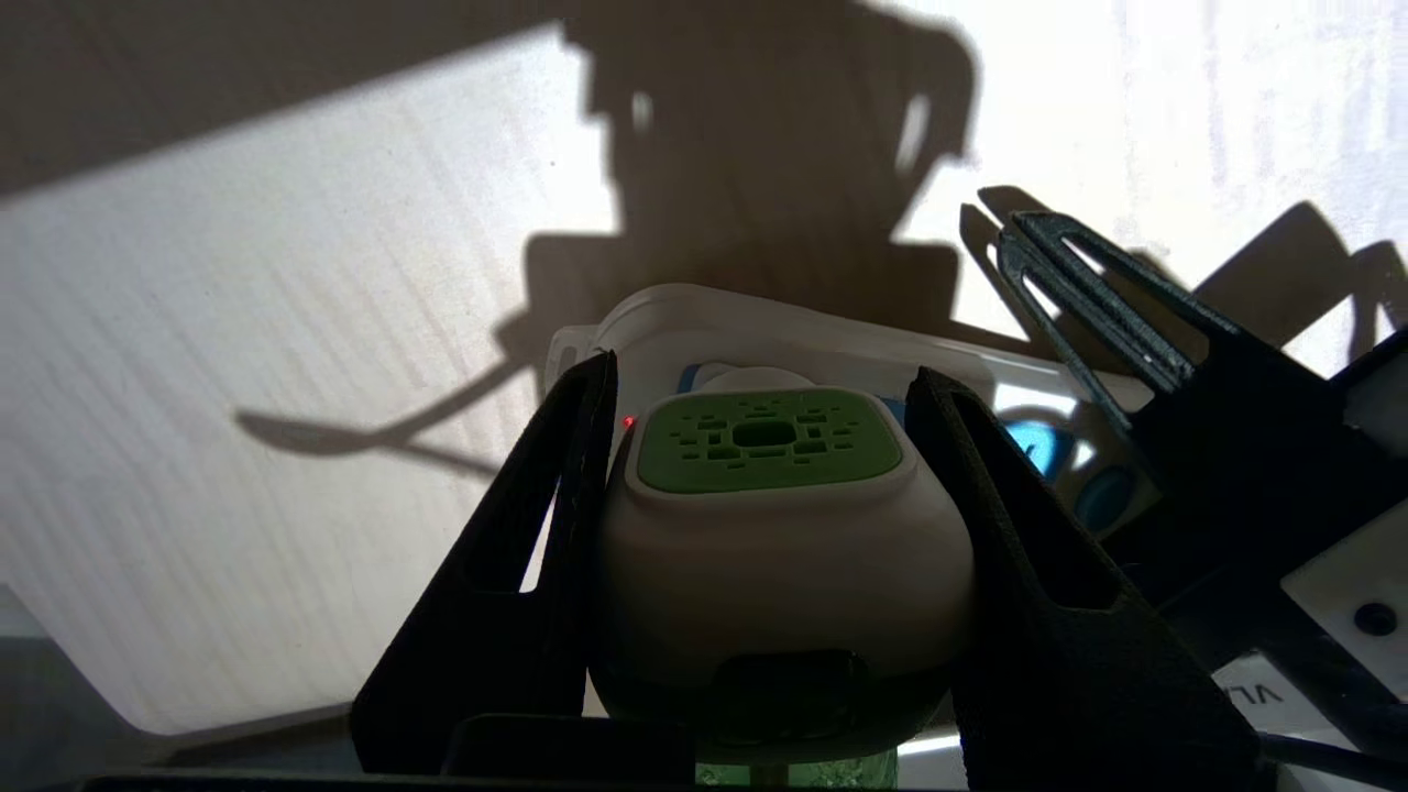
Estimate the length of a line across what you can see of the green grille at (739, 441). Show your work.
Physical size ≈ 3.5 cm
Endpoints: (641, 446), (892, 434)
Apparent size = √((892 - 641)² + (446 - 434)²) = 251 px
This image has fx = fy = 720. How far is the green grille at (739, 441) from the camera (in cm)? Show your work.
Distance = focal length × physical size / apparent size = 720 × 3.5 / 251 = 10.0 cm
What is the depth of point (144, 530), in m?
0.235
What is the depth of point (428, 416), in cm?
21.8
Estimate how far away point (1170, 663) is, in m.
0.075
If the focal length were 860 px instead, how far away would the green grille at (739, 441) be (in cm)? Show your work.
Distance = focal length × physical size / apparent size = 860 × 3.5 / 251 = 12.0 cm
